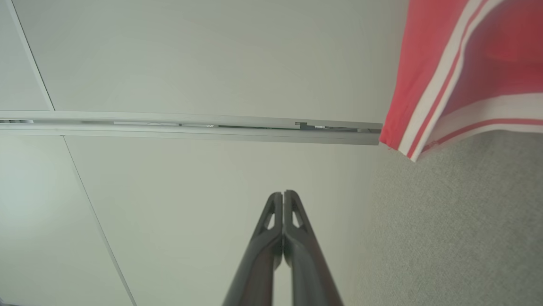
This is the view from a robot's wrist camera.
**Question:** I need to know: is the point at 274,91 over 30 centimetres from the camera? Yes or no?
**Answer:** Yes.

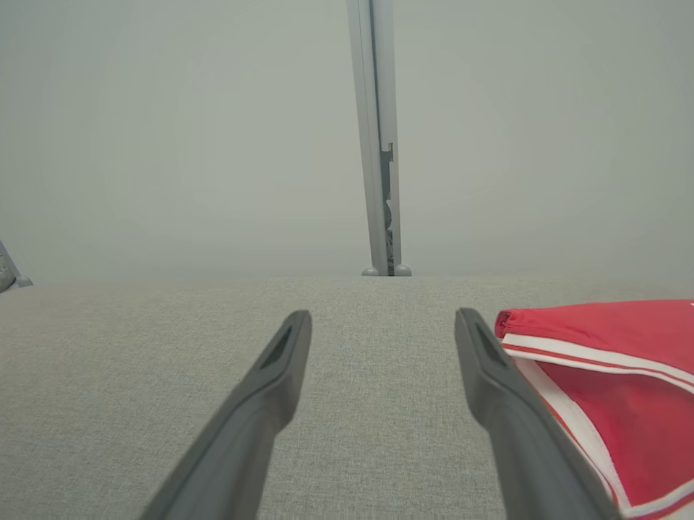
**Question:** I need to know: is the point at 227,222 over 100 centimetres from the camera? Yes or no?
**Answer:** No.

